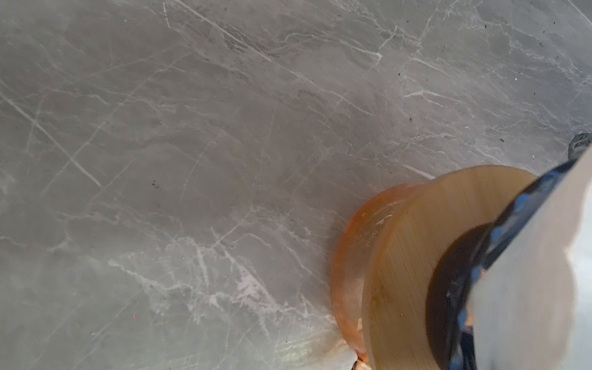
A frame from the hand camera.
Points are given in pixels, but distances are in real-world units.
The segment joining the point at (409, 32) and the point at (304, 22) has a length of 7 cm.
The camera sees the point at (331, 101) at a depth of 24 cm.
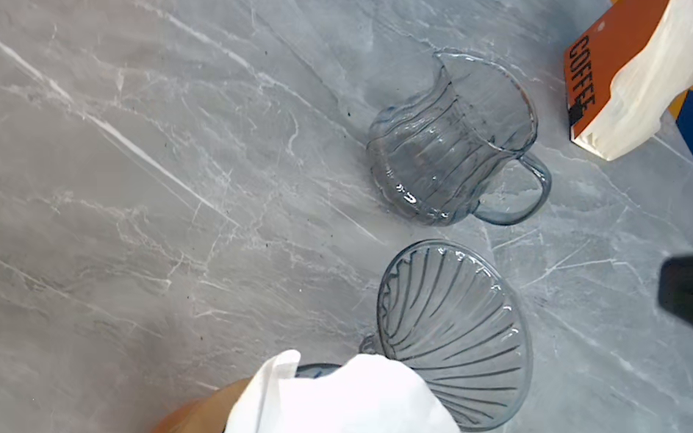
The segment joining the point at (167, 51) and the point at (477, 203) has a length of 28 cm.
The camera sees the point at (555, 101) at a depth of 64 cm.
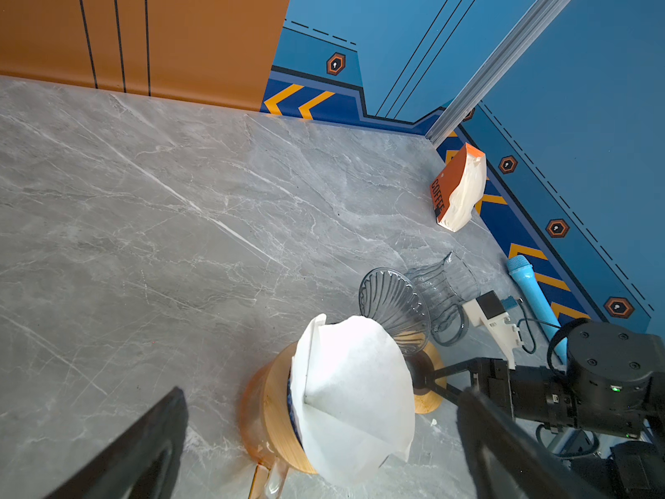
The segment joining the point at (277, 77) and the point at (444, 468) has a length of 67 cm.
The camera sees the point at (419, 53) at a depth of 64 cm.
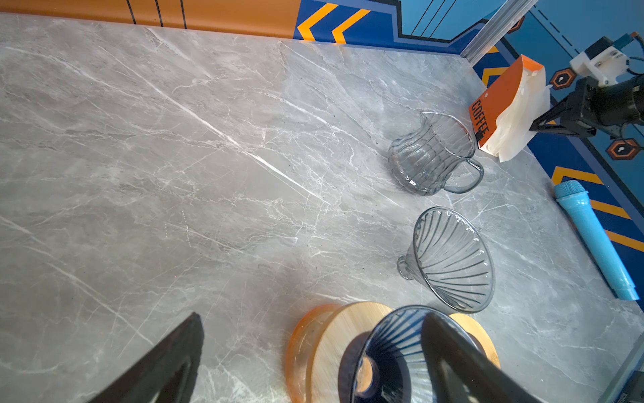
The segment joining the point at (439, 223) and the point at (460, 117) has a length of 37 cm.
The camera sees the point at (73, 372) at a depth of 19 cm.
